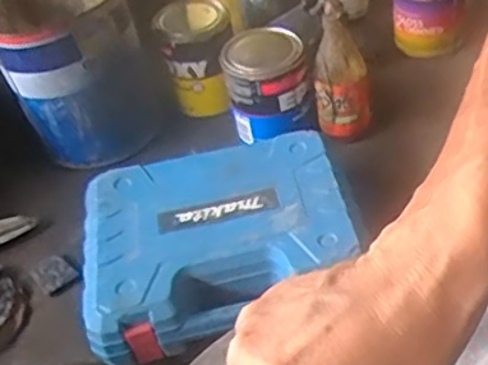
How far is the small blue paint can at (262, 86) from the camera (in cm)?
93.1
